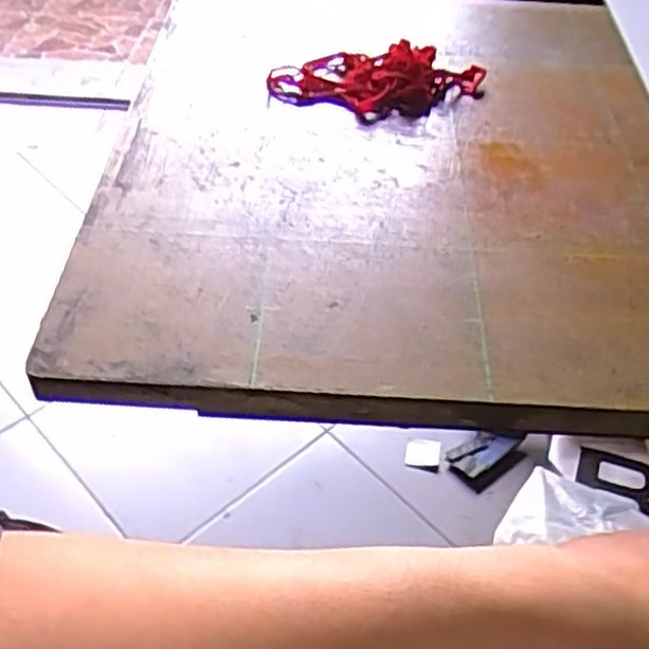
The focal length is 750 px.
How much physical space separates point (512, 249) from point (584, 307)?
4.8 centimetres

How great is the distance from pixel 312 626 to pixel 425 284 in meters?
0.201

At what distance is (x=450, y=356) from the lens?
0.331 metres

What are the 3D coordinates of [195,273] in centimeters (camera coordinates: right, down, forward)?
(-6.2, -2.4, 36.1)

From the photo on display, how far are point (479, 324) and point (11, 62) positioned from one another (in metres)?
2.293

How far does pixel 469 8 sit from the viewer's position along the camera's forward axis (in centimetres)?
58.6

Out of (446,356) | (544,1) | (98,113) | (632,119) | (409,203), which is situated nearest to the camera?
(446,356)

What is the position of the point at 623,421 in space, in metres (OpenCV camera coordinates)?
(0.128, 0.042, 0.321)

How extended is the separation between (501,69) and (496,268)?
0.195 m

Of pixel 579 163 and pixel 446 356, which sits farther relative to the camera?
pixel 579 163

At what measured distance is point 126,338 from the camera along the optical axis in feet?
1.091

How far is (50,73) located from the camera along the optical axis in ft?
7.017

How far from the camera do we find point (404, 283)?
361 mm

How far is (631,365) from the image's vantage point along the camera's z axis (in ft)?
1.079

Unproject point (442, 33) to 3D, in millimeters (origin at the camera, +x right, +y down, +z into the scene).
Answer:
(100, -247, 638)

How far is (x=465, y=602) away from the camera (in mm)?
198

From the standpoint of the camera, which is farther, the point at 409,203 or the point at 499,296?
the point at 409,203

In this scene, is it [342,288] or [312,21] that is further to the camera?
[312,21]

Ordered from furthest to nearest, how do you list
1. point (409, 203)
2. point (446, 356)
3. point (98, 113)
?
1. point (98, 113)
2. point (409, 203)
3. point (446, 356)

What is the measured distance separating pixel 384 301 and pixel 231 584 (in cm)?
17.9

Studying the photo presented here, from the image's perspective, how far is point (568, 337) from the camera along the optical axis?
339 mm

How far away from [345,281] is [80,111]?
188.1 centimetres

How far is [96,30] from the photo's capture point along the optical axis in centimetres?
254.5
